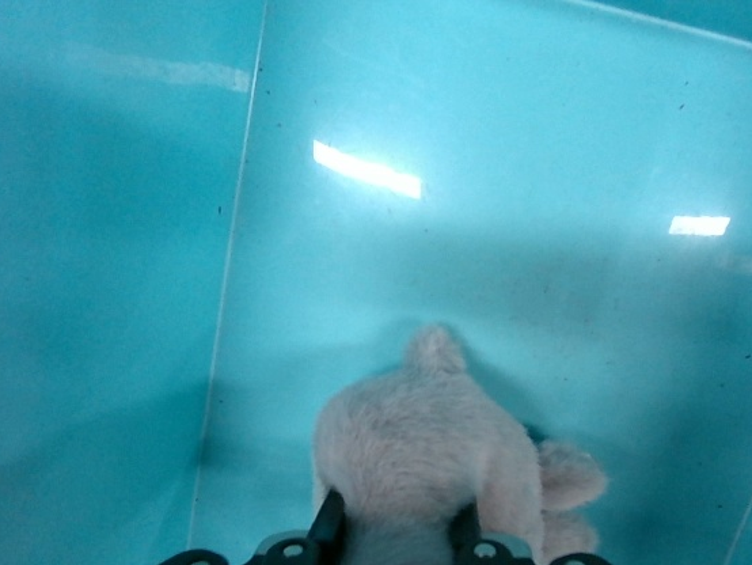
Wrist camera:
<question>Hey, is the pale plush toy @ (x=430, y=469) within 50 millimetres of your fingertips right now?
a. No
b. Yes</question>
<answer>b. Yes</answer>
